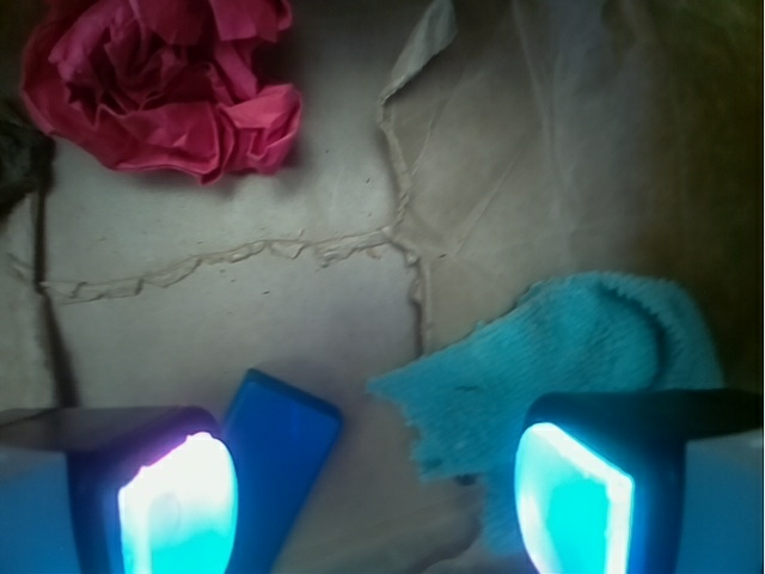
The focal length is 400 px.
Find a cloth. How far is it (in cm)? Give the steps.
Location: (563, 347)
Opposite edges: (423, 477), (698, 308)
Size in pixels = √((698 − 423)² + (477 − 308)²) = 323 px
Real size ≈ 8.9 cm
Depth = focal length × real size ÷ size in pixels = 400 × 8.9 ÷ 323 = 11.0 cm
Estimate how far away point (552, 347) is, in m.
0.111
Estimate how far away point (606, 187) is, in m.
0.123
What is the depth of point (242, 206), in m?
0.118
